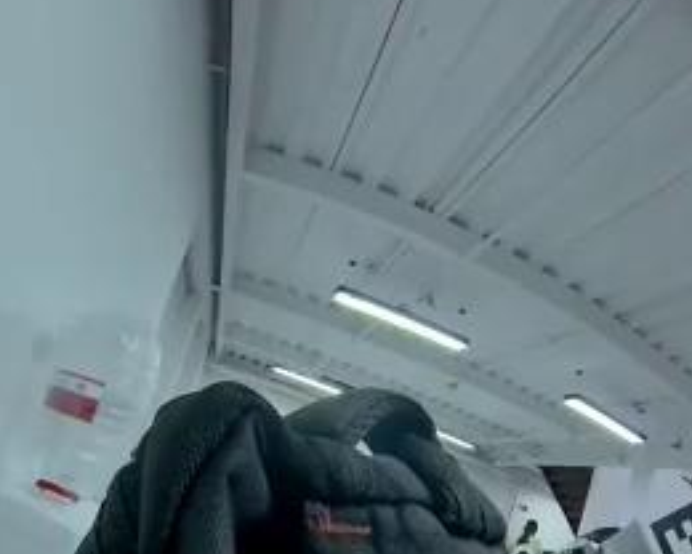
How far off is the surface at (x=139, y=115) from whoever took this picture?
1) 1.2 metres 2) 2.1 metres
1) 1.2 metres
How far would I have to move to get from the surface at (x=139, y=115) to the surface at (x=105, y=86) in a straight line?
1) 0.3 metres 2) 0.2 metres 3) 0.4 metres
1) 0.3 metres
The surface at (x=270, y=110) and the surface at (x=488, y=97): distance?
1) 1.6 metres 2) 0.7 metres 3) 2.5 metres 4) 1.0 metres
4) 1.0 metres
